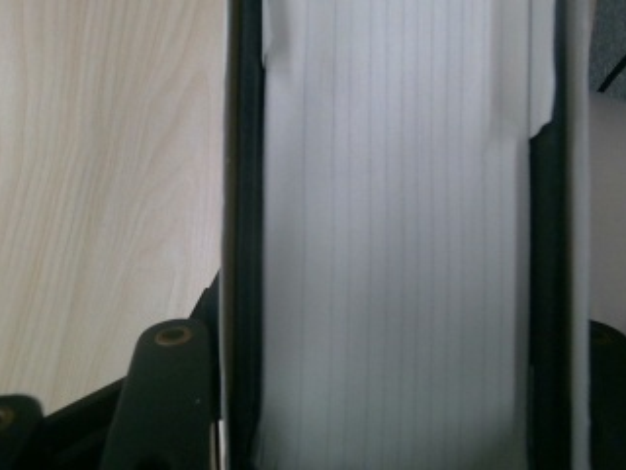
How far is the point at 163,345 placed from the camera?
0.074 metres

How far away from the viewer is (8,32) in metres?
0.274

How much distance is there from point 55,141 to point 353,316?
272 mm

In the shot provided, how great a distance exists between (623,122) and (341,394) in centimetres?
38.3

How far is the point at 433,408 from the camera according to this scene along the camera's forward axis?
6.7 cm

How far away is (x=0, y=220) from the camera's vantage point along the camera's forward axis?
0.263m

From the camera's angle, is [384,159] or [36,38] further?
[36,38]

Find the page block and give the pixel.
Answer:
[392, 235]

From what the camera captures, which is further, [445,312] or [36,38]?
[36,38]

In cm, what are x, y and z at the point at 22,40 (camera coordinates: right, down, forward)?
(-18.7, -12.5, 27.3)

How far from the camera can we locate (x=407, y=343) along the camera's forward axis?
0.066 m

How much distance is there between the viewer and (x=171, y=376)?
2.59 inches

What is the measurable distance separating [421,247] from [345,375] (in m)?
0.023

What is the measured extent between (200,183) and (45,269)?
0.108 m

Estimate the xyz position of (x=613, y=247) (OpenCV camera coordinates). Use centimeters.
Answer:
(23.7, 1.0, 33.1)

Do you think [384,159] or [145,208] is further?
[145,208]

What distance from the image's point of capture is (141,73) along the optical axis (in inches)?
10.69

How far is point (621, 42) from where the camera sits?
89.1 centimetres
